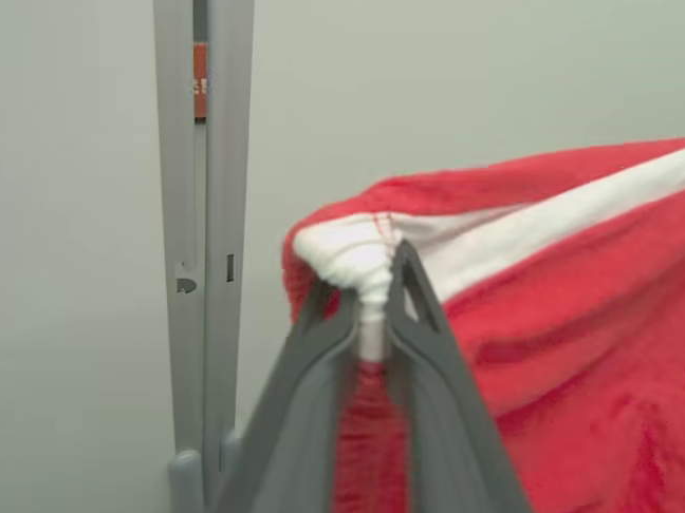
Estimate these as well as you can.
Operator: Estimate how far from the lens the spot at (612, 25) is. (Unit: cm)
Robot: about 71.7 cm
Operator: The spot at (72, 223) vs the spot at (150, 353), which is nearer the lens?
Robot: the spot at (72, 223)
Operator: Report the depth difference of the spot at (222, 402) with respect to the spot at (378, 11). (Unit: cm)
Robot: about 14.0 cm
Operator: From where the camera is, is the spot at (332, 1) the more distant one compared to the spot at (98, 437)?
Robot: no
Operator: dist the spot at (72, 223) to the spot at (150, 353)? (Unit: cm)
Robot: about 17.1 cm
